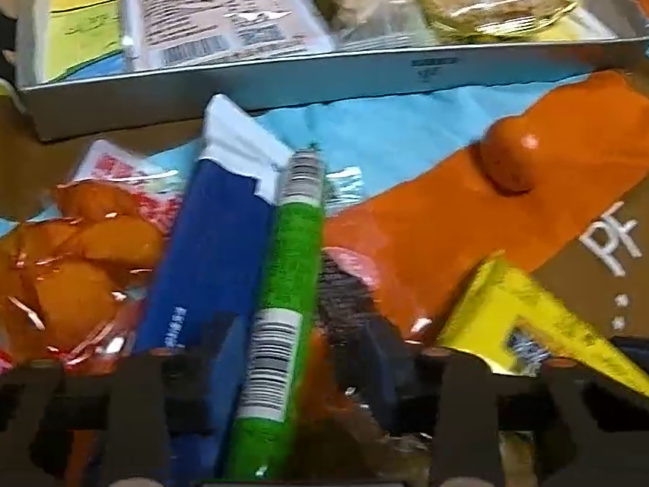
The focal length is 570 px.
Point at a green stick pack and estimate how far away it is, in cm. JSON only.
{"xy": [287, 296], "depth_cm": 17.2}
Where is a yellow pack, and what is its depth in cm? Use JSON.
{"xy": [520, 311], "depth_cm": 17.6}
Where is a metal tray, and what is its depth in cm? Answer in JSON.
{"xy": [337, 94], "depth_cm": 26.0}
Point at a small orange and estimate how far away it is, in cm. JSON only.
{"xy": [508, 155], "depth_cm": 23.3}
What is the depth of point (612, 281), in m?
0.204
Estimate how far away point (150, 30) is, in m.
0.267
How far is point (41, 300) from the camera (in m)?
0.149
